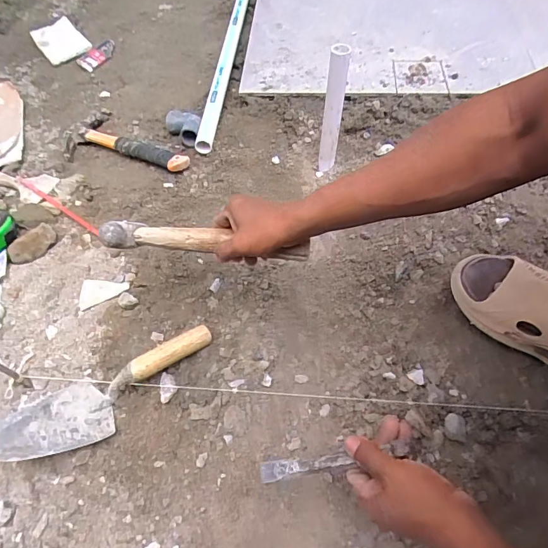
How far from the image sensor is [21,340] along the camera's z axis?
1.935 feet

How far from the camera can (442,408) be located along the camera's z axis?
0.51m

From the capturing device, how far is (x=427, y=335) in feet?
1.86

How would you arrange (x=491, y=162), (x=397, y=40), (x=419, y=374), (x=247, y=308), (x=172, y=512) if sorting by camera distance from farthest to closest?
(x=397, y=40) > (x=247, y=308) > (x=419, y=374) > (x=172, y=512) > (x=491, y=162)

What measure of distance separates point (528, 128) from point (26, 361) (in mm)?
654

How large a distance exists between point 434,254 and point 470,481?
11.99 inches

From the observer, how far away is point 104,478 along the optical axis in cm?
50.1

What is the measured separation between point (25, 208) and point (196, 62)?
0.52 metres

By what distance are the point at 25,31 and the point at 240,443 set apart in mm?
1104

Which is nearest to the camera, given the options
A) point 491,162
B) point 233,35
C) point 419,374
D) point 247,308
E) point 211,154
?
point 491,162

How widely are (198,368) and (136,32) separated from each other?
888 mm

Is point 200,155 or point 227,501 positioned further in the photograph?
point 200,155

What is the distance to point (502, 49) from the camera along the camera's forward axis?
0.83 m

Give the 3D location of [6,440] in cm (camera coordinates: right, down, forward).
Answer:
(-30.4, 18.9, 46.2)

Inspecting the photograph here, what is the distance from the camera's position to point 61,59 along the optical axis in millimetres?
966

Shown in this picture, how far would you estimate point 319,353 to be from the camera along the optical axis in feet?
1.98

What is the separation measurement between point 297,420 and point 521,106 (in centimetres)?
44.3

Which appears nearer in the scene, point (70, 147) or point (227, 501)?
point (227, 501)

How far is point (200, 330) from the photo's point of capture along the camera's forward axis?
1.926 feet

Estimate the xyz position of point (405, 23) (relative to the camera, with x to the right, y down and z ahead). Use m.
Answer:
(0.303, -0.577, 0.930)

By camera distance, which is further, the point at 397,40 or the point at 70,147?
the point at 397,40

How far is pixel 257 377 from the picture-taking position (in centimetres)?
57.4

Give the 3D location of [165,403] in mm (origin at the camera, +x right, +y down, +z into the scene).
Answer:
(-148, 176, 552)
